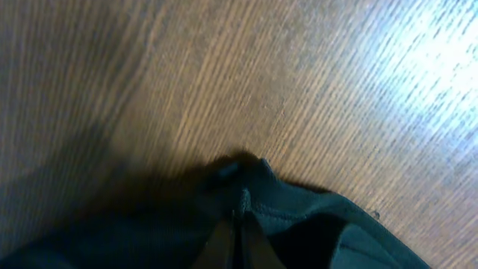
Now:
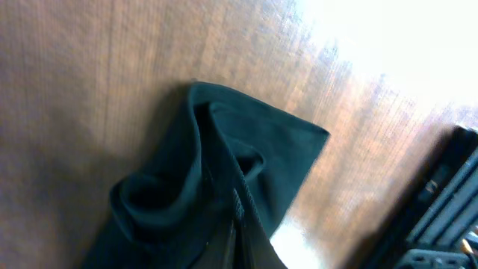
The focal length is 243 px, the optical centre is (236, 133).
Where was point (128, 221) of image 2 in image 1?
out of view
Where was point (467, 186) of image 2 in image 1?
out of view
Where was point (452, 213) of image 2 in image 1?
out of view
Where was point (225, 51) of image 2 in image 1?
[386, 213]
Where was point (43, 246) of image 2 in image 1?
out of view
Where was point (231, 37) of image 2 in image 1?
[398, 202]
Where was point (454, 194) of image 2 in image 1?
out of view
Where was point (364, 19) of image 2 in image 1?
out of view
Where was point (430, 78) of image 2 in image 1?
out of view
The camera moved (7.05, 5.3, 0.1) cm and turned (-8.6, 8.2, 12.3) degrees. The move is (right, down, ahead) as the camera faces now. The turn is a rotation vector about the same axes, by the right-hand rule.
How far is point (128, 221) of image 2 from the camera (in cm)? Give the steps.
In image 1: out of view, so can't triangulate
Depth ≈ 18.0 cm
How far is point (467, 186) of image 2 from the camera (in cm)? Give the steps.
In image 1: out of view, so can't triangulate
Depth ≈ 18.4 cm
